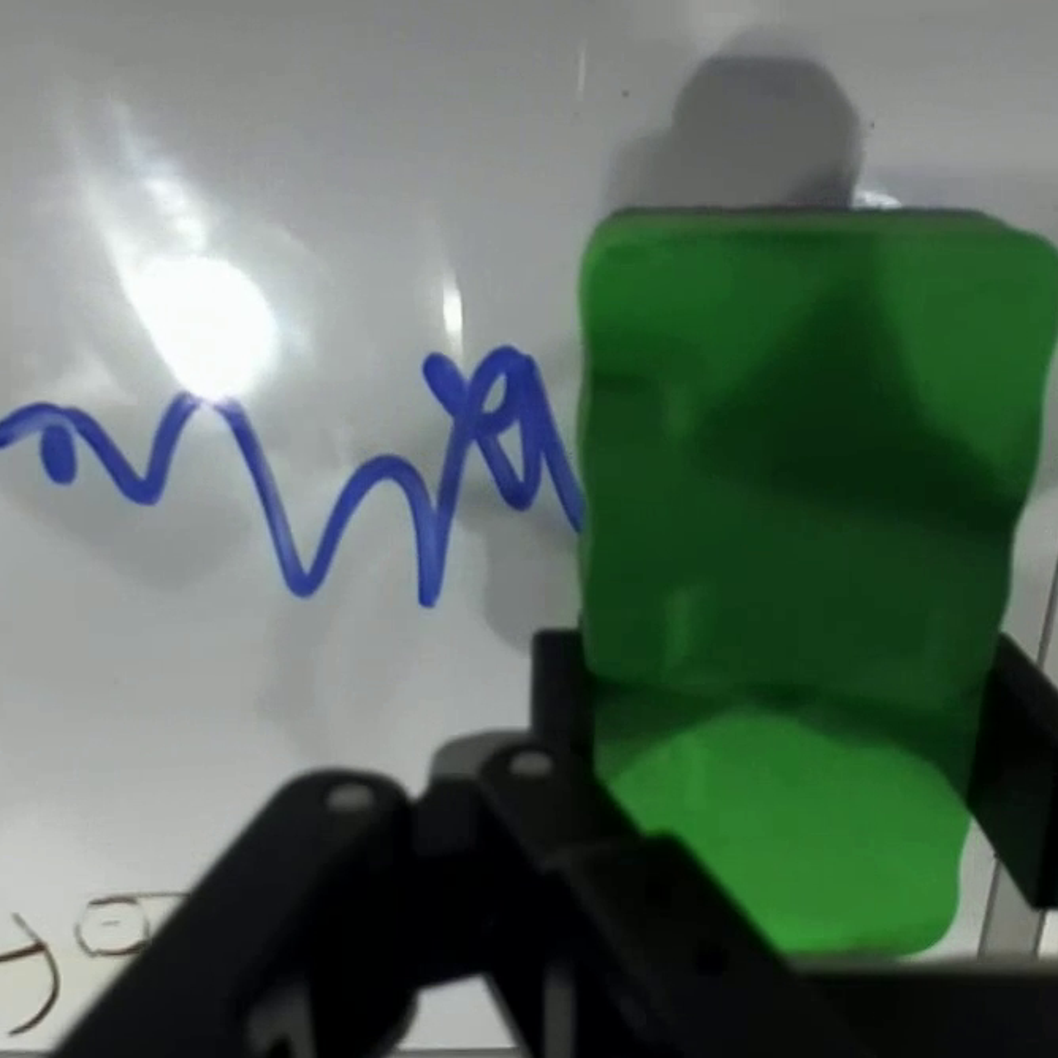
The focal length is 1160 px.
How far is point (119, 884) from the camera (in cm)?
26.2
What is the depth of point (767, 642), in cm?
15.4
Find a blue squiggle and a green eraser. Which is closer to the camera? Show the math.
Blue squiggle: at (463, 393), depth ≈ 21.0 cm
Green eraser: at (822, 346), depth ≈ 14.2 cm
Comparison: 14.2 < 21.0
Answer: green eraser
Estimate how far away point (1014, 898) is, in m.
0.266
